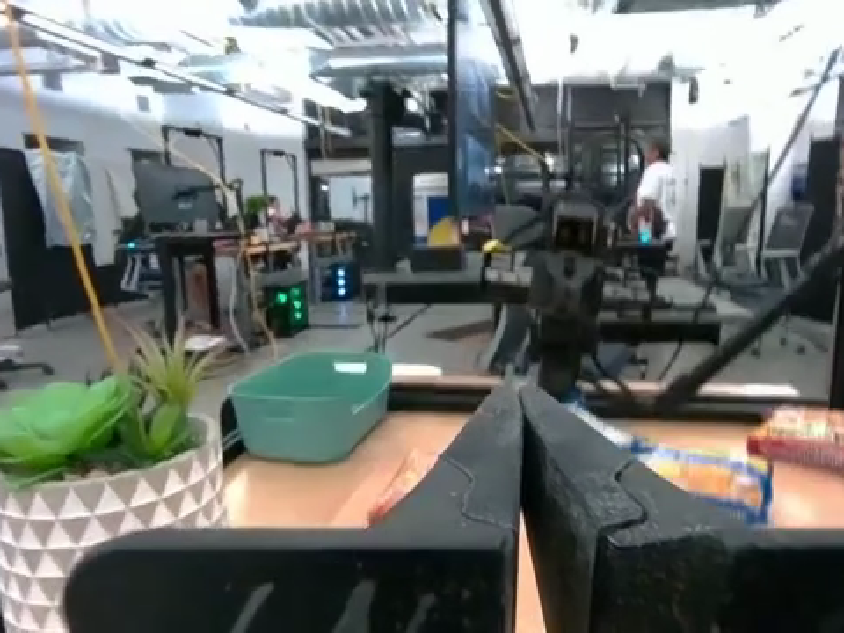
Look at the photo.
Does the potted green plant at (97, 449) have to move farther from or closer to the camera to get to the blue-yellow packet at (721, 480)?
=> farther
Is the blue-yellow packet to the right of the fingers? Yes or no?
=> Yes
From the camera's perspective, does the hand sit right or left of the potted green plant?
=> right
